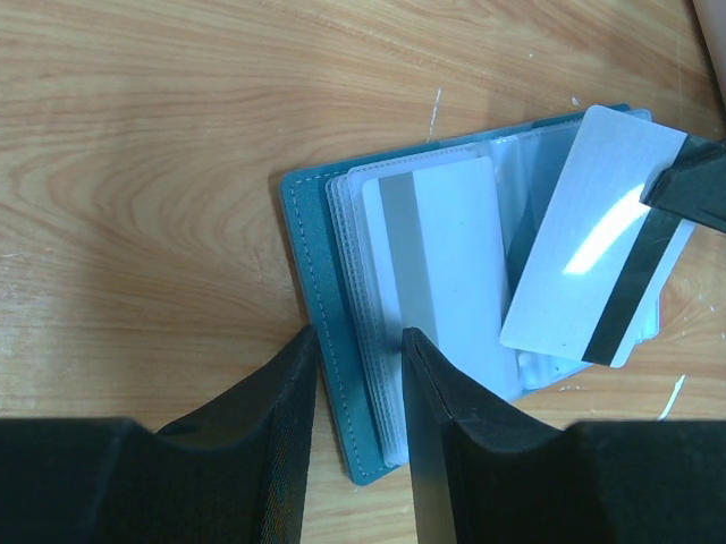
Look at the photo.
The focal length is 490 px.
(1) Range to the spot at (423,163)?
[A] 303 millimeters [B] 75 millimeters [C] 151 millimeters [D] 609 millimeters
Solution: C
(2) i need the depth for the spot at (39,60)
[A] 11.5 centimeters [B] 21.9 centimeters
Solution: A
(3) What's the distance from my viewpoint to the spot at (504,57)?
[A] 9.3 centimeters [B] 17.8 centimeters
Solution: B
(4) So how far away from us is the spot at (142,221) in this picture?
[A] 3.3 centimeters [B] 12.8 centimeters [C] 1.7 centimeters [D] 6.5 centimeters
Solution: B
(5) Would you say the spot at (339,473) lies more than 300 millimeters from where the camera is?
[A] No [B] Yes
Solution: A
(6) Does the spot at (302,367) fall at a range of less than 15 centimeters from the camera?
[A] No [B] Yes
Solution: B
